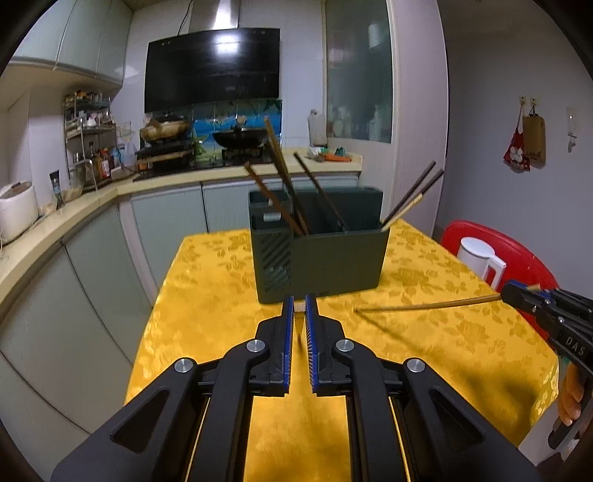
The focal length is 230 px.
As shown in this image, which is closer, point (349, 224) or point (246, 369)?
point (246, 369)

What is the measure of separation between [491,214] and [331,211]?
80.09 inches

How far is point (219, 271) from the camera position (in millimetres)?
432

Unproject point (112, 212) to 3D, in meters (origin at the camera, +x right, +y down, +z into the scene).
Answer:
(-0.833, -0.152, 0.782)

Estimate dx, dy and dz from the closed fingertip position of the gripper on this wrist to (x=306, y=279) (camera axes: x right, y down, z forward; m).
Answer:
(0.016, 0.015, 0.214)

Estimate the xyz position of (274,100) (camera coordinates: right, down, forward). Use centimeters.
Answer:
(-14.1, -96.6, 128.9)

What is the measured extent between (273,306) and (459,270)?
41.7 cm

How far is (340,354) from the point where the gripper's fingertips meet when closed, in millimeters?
61

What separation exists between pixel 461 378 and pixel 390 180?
31.76 inches

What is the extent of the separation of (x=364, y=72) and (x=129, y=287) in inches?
61.58

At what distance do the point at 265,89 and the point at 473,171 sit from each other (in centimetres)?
189.7

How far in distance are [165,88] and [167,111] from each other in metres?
0.178

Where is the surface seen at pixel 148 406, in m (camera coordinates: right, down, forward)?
(-0.042, 0.045, 0.042)

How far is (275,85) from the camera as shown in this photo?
113.9 centimetres

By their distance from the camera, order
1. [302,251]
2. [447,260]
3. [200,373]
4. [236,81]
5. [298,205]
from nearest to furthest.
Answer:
[200,373]
[298,205]
[302,251]
[447,260]
[236,81]

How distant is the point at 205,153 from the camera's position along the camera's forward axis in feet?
4.408

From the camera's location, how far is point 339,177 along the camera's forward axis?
1.066 metres

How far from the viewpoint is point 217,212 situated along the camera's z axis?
99.4 centimetres

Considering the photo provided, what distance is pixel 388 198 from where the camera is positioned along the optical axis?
0.890m

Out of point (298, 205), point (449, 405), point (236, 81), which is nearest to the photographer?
point (449, 405)

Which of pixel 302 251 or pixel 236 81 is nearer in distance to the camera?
pixel 302 251

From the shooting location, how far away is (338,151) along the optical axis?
1.167 m

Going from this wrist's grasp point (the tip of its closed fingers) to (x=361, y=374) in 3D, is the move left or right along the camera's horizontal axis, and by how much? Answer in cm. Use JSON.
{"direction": "right", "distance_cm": 2.0}

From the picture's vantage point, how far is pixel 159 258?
3.341 feet

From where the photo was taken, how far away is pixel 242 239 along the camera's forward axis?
55.8 centimetres

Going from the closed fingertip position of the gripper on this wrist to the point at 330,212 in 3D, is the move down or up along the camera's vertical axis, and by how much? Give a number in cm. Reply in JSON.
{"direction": "up", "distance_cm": 8.6}

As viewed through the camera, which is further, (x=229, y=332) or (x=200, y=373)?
(x=229, y=332)
